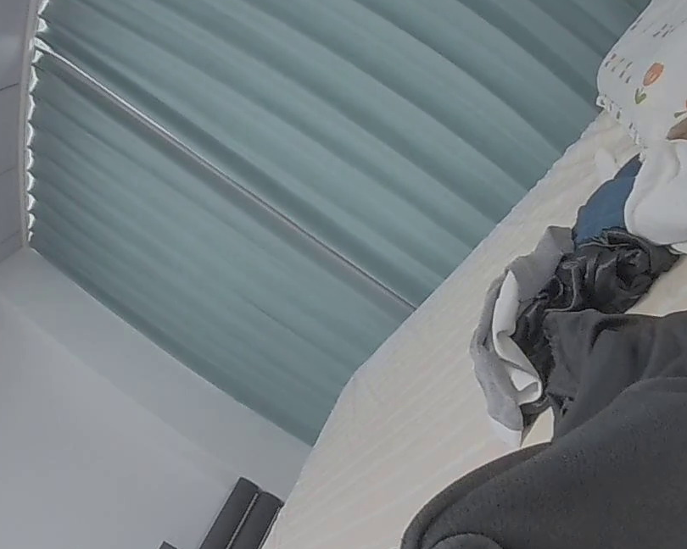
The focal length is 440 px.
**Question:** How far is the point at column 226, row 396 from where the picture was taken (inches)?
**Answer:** approx. 123.6 in

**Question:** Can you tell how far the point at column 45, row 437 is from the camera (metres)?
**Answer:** approx. 2.706 m

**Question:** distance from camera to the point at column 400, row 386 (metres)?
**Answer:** approx. 1.191 m

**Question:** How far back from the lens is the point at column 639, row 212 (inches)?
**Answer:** approx. 16.5 in

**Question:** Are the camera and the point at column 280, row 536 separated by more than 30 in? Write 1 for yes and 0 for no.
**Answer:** 1

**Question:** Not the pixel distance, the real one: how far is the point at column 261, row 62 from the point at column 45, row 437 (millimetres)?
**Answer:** approx. 2815 mm

